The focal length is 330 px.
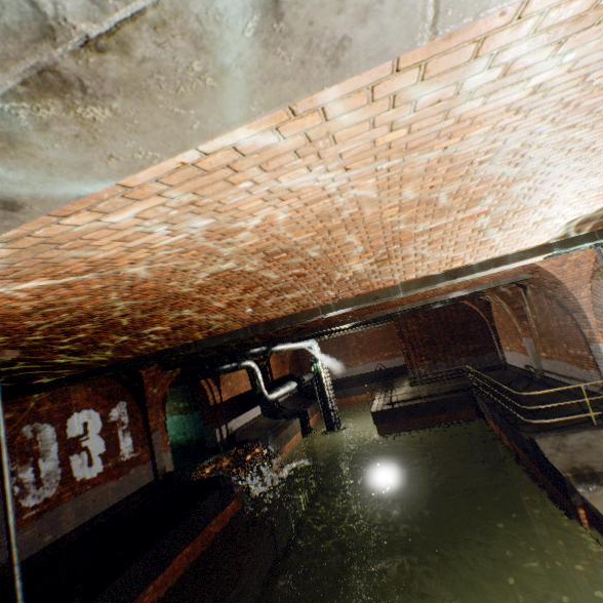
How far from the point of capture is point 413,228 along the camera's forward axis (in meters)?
3.32

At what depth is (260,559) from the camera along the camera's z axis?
1275 centimetres

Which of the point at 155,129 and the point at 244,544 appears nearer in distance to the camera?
the point at 155,129

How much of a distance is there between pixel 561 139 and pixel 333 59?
242 centimetres

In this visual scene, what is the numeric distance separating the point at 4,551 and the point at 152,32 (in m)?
10.8

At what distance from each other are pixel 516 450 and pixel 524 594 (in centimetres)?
404

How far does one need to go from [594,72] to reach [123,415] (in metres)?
13.1

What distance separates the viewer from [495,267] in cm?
451

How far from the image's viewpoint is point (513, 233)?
12.8 ft

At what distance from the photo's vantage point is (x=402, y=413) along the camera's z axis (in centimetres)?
1645

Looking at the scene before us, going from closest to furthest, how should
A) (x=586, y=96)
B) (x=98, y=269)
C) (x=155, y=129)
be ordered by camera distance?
(x=155, y=129) < (x=586, y=96) < (x=98, y=269)

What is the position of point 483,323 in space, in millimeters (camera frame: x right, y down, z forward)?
(9943, 1218, 17796)

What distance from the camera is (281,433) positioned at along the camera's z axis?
17.0 meters

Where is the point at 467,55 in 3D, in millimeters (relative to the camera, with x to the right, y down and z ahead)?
(483, -715, 959)

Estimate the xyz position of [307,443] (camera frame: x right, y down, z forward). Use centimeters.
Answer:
(36, 886, 2033)

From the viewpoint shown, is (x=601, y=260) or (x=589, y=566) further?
(x=589, y=566)

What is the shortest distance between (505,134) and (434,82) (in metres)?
1.13

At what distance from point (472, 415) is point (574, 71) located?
17.2m

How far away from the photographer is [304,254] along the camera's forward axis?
3.38 metres

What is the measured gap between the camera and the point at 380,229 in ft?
10.3

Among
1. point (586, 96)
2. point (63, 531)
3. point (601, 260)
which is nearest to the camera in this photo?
point (586, 96)

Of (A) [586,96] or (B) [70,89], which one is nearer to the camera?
(B) [70,89]

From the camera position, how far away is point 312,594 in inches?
478
